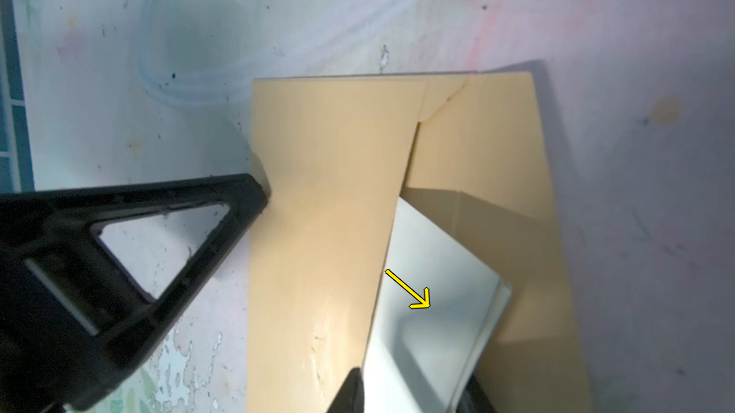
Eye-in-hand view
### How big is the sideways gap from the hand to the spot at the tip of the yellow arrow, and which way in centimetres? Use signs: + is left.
-0.8

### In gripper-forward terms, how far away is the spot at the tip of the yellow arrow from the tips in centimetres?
1.1

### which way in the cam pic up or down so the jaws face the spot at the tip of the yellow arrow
up

